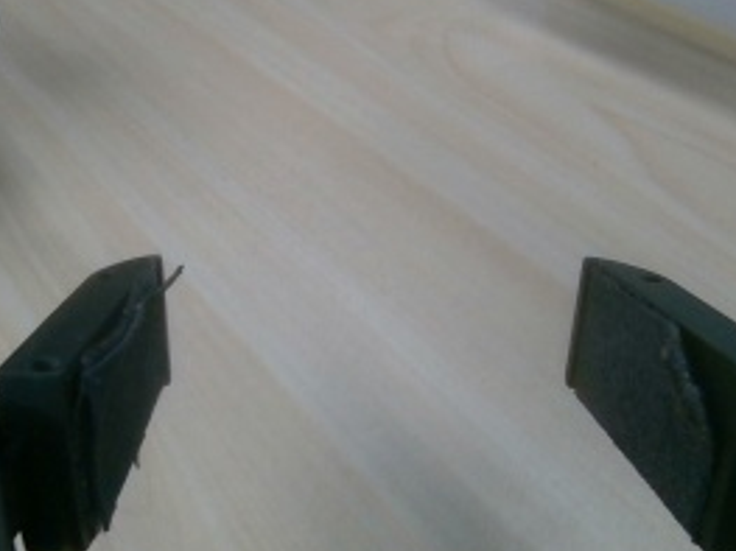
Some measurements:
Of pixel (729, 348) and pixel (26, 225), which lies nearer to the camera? Pixel (729, 348)
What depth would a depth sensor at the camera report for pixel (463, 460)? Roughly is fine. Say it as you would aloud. One hundred fifty-seven millimetres
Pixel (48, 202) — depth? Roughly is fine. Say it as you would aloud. Two hundred eleven millimetres
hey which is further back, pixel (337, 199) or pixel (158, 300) Pixel (337, 199)
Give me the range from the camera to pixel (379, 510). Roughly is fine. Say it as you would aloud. One hundred fifty-one millimetres
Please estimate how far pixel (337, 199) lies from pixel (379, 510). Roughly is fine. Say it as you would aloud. One hundred millimetres
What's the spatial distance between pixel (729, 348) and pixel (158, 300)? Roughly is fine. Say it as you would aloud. Seventy-five millimetres
